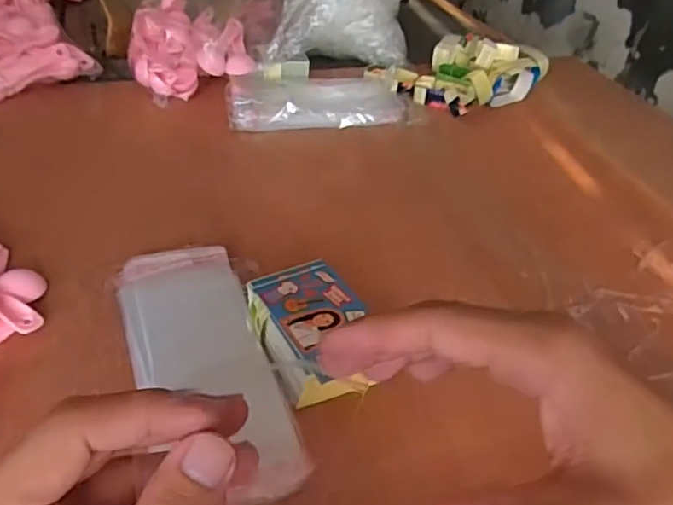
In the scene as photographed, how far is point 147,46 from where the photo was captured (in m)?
0.778

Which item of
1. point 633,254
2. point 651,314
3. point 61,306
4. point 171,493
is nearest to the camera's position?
point 171,493

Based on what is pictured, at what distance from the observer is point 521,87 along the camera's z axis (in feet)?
2.832

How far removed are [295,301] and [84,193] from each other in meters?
0.280

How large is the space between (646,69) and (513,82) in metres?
0.880

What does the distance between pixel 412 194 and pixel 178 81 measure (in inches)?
13.38

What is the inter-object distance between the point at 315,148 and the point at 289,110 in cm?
6.4

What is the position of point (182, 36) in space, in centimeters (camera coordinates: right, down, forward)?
(-19.6, -27.6, 77.3)

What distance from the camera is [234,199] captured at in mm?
591

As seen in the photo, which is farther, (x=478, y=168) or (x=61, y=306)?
(x=478, y=168)

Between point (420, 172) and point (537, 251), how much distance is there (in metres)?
0.161

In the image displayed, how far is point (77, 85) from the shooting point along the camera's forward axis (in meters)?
0.756

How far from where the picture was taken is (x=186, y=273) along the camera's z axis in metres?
0.482

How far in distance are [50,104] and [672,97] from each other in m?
1.373

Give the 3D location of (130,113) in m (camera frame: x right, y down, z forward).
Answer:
(-0.245, -0.166, 0.721)

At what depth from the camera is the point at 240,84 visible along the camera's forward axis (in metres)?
0.778

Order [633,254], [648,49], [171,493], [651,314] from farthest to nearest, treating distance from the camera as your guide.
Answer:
[648,49] → [633,254] → [651,314] → [171,493]

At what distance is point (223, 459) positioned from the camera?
180 millimetres

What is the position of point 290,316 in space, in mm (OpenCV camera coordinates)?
(-31, 42, 405)

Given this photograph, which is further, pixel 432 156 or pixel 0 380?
pixel 432 156

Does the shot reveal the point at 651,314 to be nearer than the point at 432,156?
Yes

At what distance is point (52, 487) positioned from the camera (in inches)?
6.46

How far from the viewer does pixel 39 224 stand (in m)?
0.531
